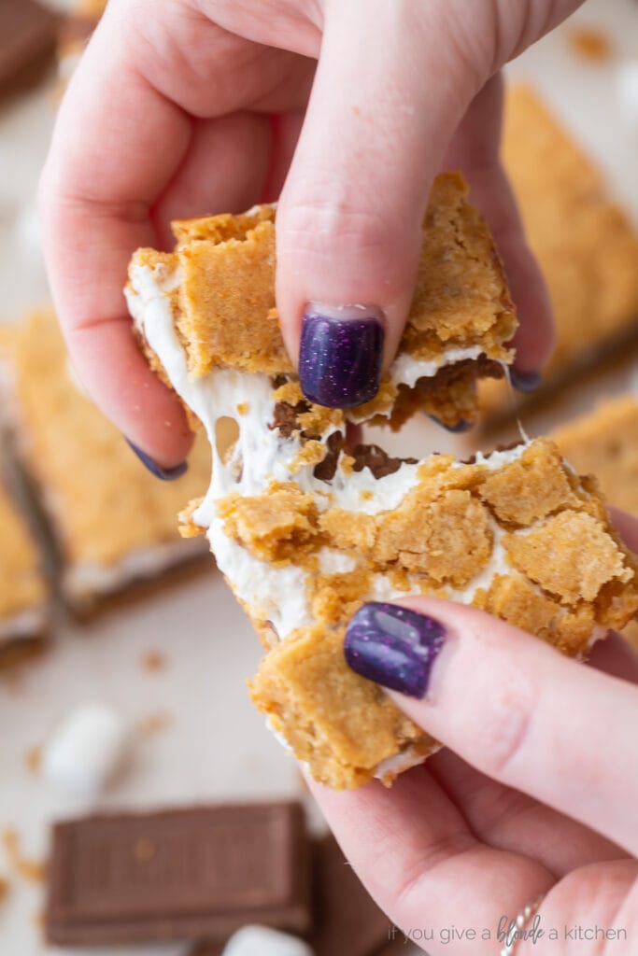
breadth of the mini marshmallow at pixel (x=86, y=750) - 12 mm
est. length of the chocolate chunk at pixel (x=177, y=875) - 40 mm
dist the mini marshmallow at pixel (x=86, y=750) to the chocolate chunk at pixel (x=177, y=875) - 28 mm
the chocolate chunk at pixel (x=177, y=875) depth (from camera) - 239 mm
